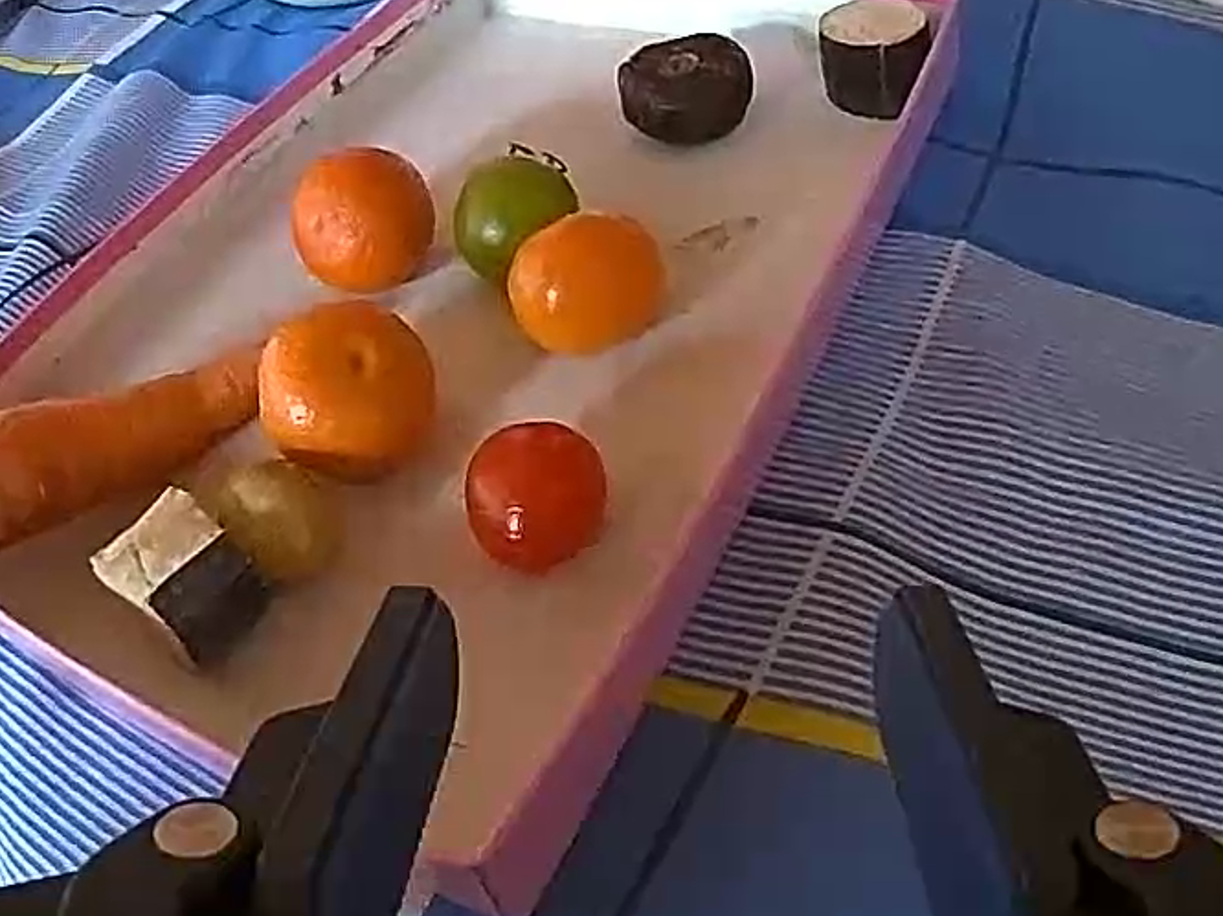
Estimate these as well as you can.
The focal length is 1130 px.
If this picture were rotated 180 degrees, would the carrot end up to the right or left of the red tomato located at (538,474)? Right
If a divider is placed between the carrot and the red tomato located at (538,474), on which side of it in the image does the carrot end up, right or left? Left
